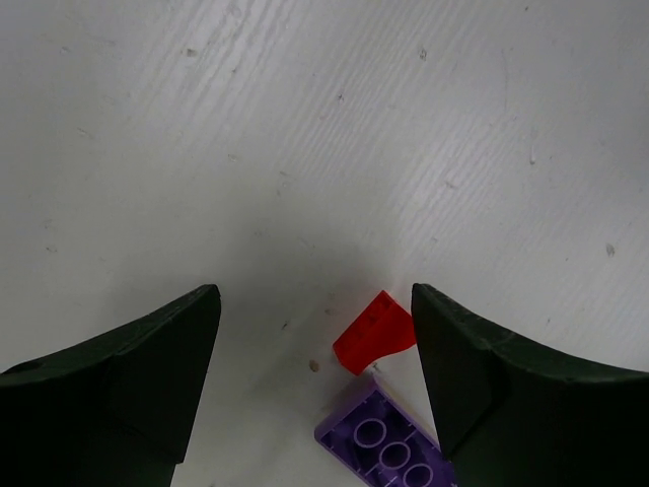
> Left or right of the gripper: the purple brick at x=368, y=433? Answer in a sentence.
To grasp the purple brick at x=368, y=433, the jaws have to slide right.
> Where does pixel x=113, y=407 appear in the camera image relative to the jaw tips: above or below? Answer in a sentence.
Pixel x=113, y=407 appears below the jaw tips in the camera image.
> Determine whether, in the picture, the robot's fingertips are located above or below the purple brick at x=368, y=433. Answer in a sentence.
In the picture, the robot's fingertips are above the purple brick at x=368, y=433.
